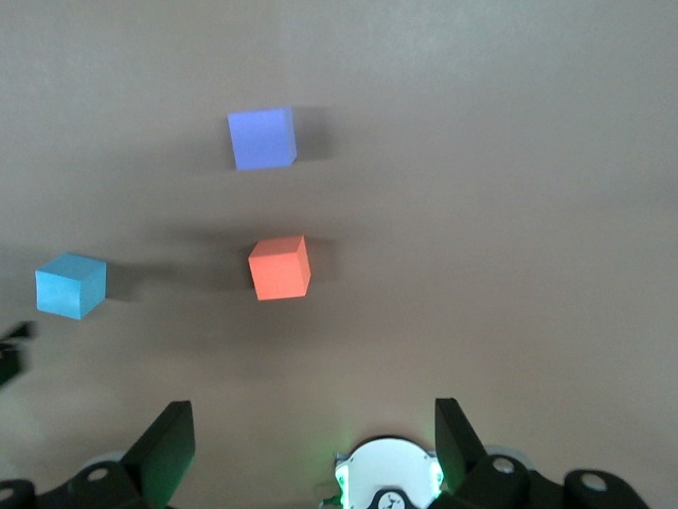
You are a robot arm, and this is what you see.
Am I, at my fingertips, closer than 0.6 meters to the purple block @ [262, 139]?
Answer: Yes
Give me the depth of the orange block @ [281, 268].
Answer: 0.503 meters
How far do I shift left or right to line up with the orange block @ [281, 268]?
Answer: 0.060 meters left
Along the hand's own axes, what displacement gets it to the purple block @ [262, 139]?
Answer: 0.071 meters left / 0.151 meters up / 0.293 meters forward
